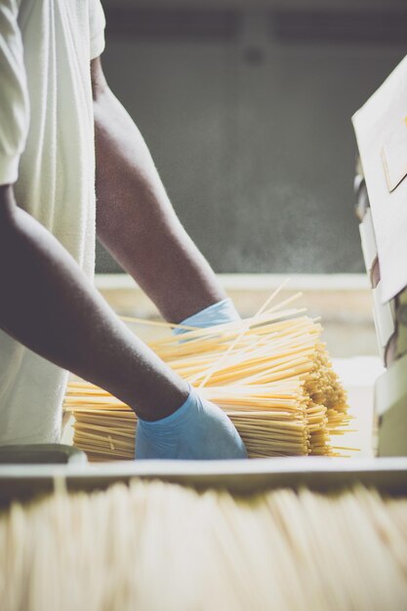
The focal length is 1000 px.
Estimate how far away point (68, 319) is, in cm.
77.5
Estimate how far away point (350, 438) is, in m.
1.110
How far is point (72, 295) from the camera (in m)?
0.773
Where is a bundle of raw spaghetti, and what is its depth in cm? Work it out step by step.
Location: (240, 384)
Edges: (66, 409), (336, 376)
Span in pixels = √((336 - 66)² + (409 - 376)²) = 272 px
Physical span ≈ 26.0 cm
Depth = focal length × physical span / span in pixels = 1000 × 26.0 / 272 = 95.6 cm
